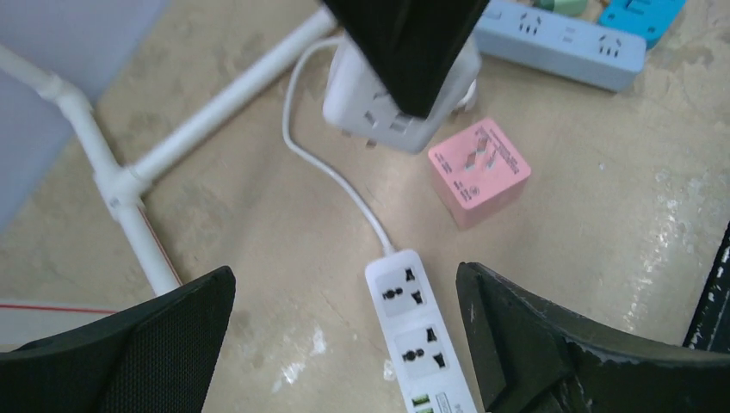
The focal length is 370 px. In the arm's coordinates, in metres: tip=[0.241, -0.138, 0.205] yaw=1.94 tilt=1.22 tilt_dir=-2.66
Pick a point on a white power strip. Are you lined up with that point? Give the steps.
White power strip: at (434, 389)
Spot straight below the gripper: (418, 309)
Offset right in the picture ≈ 0.009 m
Offset up in the picture ≈ -0.058 m
Picture right, in the arm's axes = (cos(yaw), sin(yaw)) = (cos(1.94), sin(1.94)) = (-0.361, 0.933)
Picture up, in the arm's axes = (-sin(yaw), cos(yaw)) = (-0.933, -0.361)
Move = offset right · picture right + offset up · picture up = 0.009 · (-0.361, 0.933) + (-0.058) · (-0.933, -0.361) = (0.051, 0.029) m
New position = tip + move = (0.241, -0.138) + (0.051, 0.029) = (0.292, -0.109) m
Length of the move = √(0.051² + 0.029²) = 0.059 m
Lined up (within 0.02 m)? 0.059 ≥ 0.02, so no
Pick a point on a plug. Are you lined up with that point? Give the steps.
Plug: at (479, 168)
Spot straight below the gripper: (418, 309)
Offset right in the picture ≈ 0.058 m
Offset up in the picture ≈ 0.101 m
Picture right, in the arm's axes = (cos(yaw), sin(yaw)) = (cos(1.94), sin(1.94)) = (-0.361, 0.933)
Picture up, in the arm's axes = (-sin(yaw), cos(yaw)) = (-0.933, -0.361)
Move = offset right · picture right + offset up · picture up = 0.058 · (-0.361, 0.933) + 0.101 · (-0.933, -0.361) = (-0.115, 0.018) m
New position = tip + move = (0.241, -0.138) + (-0.115, 0.018) = (0.126, -0.120) m
Length of the move = √((-0.115)² + 0.018²) = 0.116 m
Lined up (within 0.02 m)? 0.116 ≥ 0.02, so no
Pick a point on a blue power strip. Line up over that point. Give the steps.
Blue power strip: at (637, 21)
Spot straight below the gripper: (418, 309)
Offset right in the picture ≈ 0.214 m
Offset up in the picture ≈ 0.251 m
Picture right, in the arm's axes = (cos(yaw), sin(yaw)) = (cos(1.94), sin(1.94)) = (-0.361, 0.933)
Picture up, in the arm's axes = (-sin(yaw), cos(yaw)) = (-0.933, -0.361)
Move = offset right · picture right + offset up · picture up = 0.214 · (-0.361, 0.933) + 0.251 · (-0.933, -0.361) = (-0.311, 0.109) m
New position = tip + move = (0.241, -0.138) + (-0.311, 0.109) = (-0.070, -0.029) m
Length of the move = √((-0.311)² + 0.109²) = 0.330 m
Lined up to begin with (within 0.02 m)? 0.330 ≥ 0.02, so no
